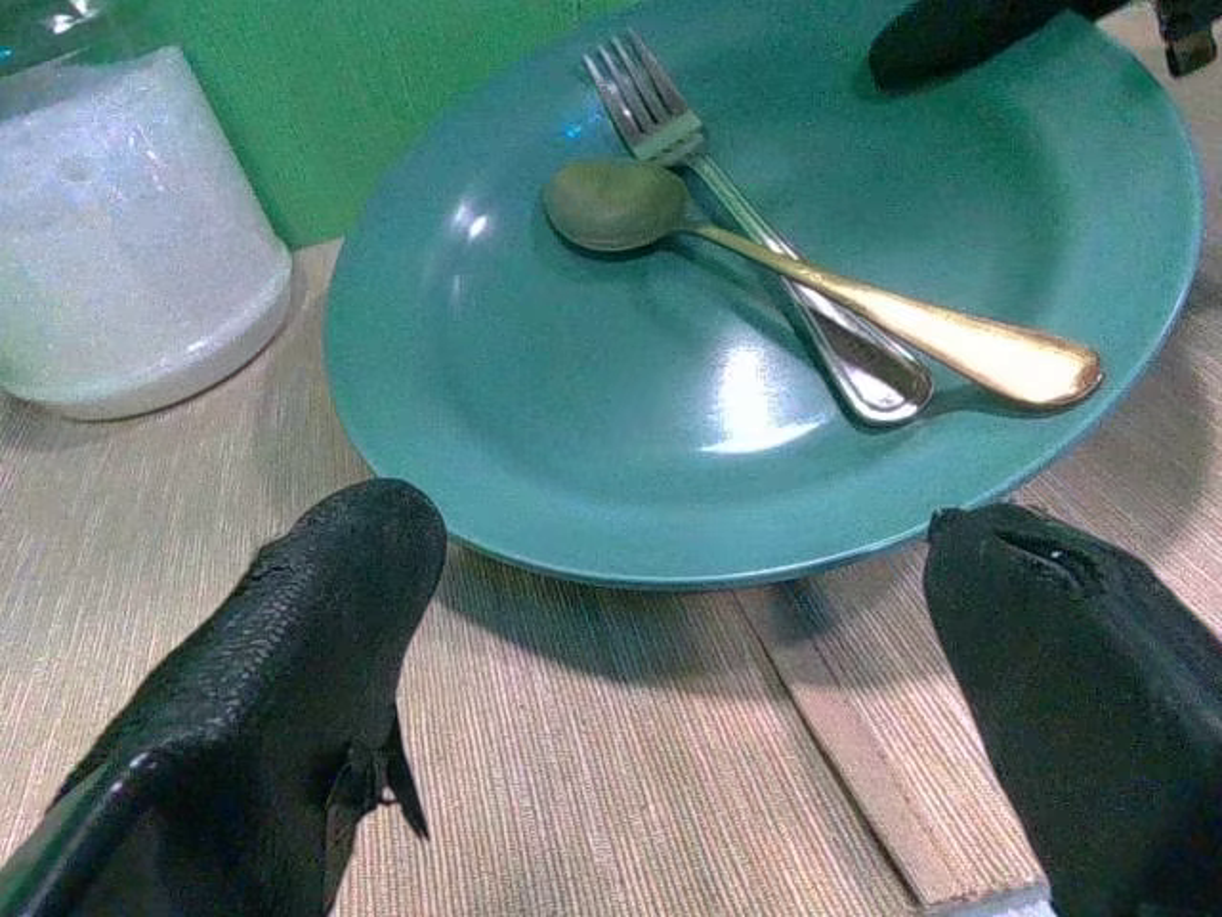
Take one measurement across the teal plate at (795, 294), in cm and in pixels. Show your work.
Real size ≈ 22.1 cm
Opposite edges: (331, 294), (1182, 294)
Apparent size = 1182 - 331 = 851 px
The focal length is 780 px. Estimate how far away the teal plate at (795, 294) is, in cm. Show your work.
Distance = focal length × real size / apparent size = 780 × 22.1 / 851 = 20.3 cm
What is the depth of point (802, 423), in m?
0.19
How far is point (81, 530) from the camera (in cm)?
24.4
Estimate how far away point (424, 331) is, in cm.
23.9
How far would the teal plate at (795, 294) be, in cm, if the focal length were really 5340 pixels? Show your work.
Distance = focal length × real size / apparent size = 5340 × 22.1 / 851 = 138.7 cm
